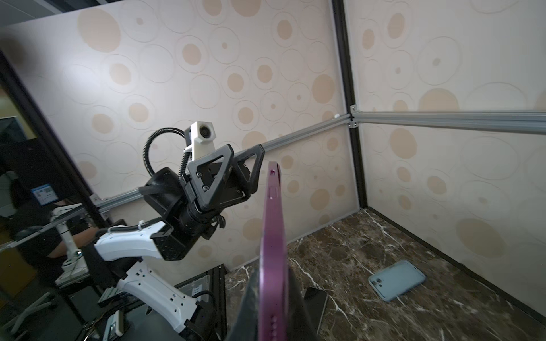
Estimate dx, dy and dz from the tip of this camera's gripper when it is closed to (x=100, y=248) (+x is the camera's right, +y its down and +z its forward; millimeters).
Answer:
(-362, 106, 306)

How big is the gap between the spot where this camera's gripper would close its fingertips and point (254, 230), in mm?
792

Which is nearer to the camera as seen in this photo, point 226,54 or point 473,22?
point 473,22

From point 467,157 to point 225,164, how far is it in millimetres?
616

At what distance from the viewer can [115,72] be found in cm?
58.9

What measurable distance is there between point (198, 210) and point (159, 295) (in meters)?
0.369

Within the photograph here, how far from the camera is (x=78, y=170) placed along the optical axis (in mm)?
620

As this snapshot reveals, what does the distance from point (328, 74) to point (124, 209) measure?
909 mm

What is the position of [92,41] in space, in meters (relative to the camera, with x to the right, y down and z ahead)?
(-0.529, -0.350, 0.558)

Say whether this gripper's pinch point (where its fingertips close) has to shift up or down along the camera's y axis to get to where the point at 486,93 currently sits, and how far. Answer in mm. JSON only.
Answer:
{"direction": "up", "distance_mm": 205}

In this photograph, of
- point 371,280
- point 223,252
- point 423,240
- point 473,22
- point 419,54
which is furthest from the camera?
point 223,252

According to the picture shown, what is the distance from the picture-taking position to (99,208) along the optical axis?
649 millimetres

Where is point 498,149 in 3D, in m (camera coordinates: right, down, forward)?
(0.507, -0.042, 0.428)

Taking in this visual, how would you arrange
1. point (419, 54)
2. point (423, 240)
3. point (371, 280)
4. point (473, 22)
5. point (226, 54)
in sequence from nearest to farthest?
1. point (473, 22)
2. point (419, 54)
3. point (371, 280)
4. point (226, 54)
5. point (423, 240)

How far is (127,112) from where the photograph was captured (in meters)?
0.622

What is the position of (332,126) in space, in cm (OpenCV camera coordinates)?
(25.0, -16.7, 80.8)

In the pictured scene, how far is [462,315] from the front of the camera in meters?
0.464

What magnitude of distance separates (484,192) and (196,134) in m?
0.689

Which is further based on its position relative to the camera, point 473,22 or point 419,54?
point 419,54

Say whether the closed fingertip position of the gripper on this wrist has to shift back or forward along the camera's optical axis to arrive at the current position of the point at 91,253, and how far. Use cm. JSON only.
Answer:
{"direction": "forward", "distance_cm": 30.7}

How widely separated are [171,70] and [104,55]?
0.182 metres

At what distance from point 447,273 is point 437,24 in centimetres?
63.1

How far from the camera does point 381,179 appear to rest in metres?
0.810

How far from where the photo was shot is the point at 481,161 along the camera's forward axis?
0.465 m

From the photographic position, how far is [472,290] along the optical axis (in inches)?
19.88

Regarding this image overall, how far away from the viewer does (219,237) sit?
0.819m

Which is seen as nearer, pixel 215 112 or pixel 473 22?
pixel 473 22
